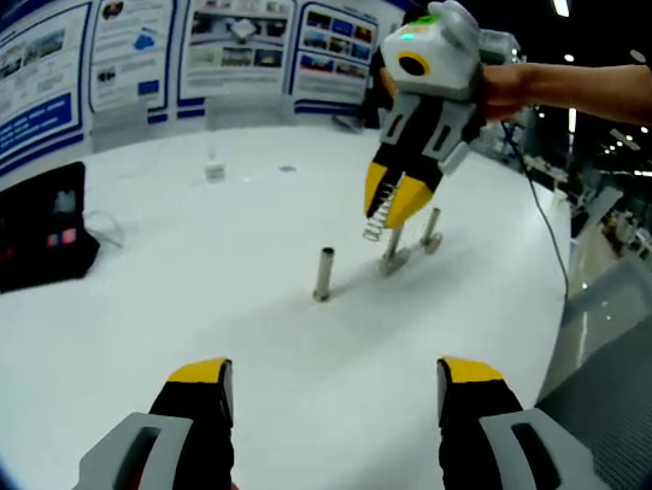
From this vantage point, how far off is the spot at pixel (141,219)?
The spot at pixel (141,219) sits about 32.4 cm away.

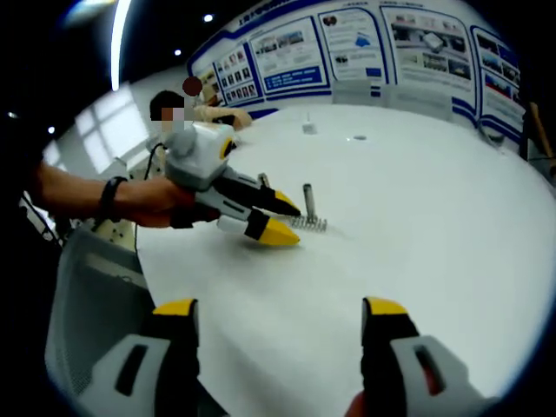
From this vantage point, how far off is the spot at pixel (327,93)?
The spot at pixel (327,93) sits about 191.0 cm away.

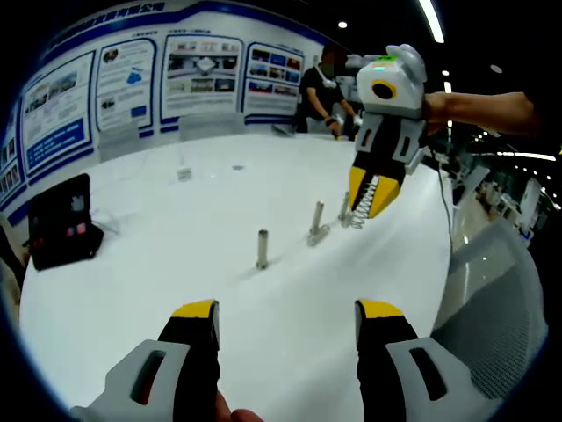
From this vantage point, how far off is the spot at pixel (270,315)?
The spot at pixel (270,315) sits about 18.4 cm away.

